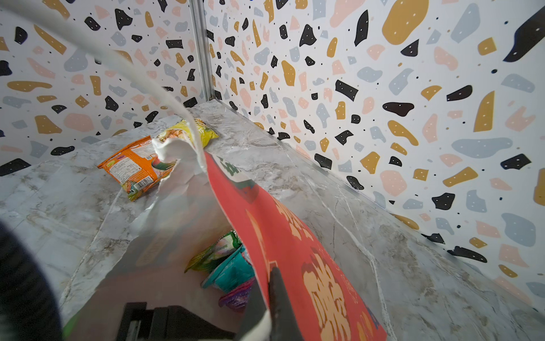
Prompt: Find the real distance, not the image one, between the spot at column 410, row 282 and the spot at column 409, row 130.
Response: 266 mm

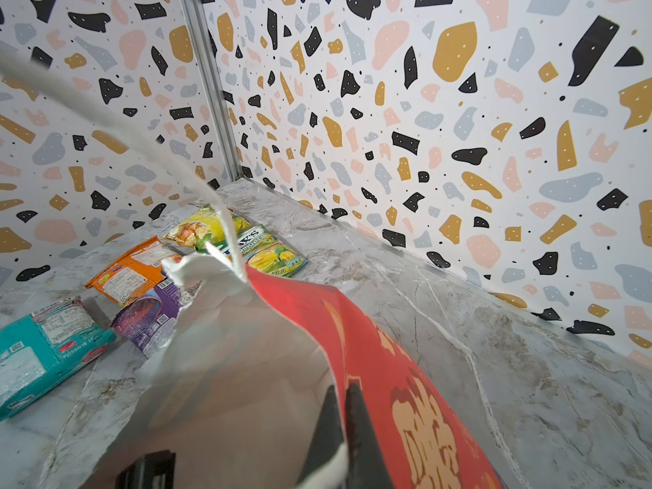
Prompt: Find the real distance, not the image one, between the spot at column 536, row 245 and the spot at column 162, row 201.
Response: 819 mm

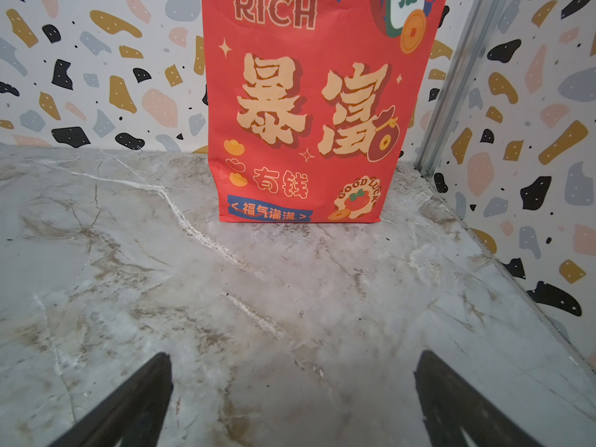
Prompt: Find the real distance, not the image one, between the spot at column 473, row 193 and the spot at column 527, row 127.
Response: 93 mm

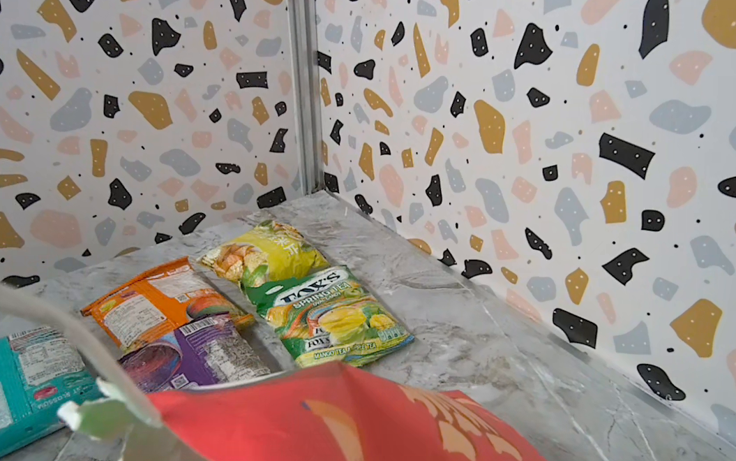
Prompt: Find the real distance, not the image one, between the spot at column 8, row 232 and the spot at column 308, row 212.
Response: 411 mm

